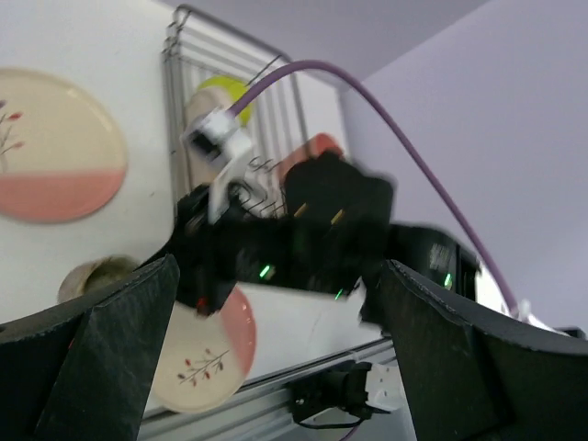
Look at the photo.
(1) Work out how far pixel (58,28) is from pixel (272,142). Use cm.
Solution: Roughly 41.6 centimetres.
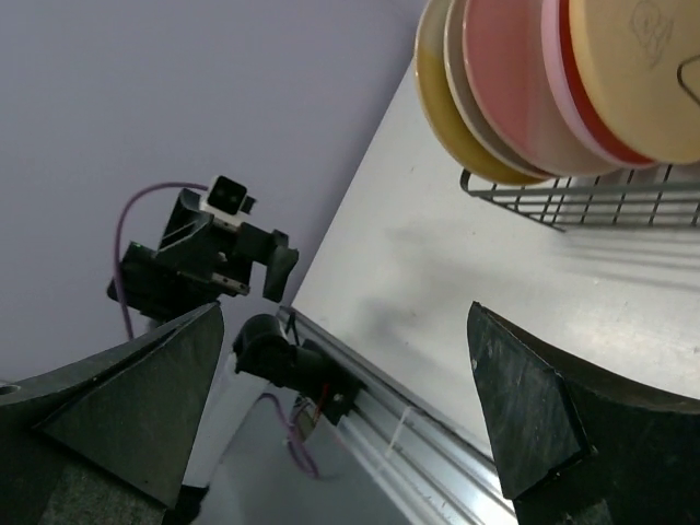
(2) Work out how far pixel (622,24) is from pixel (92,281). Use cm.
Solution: Roughly 84.3 centimetres.
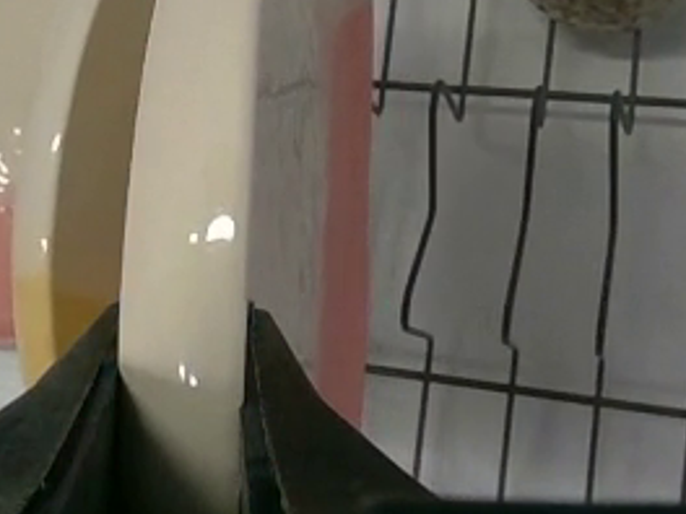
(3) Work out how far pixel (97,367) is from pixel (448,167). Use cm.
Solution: Roughly 30.5 centimetres.
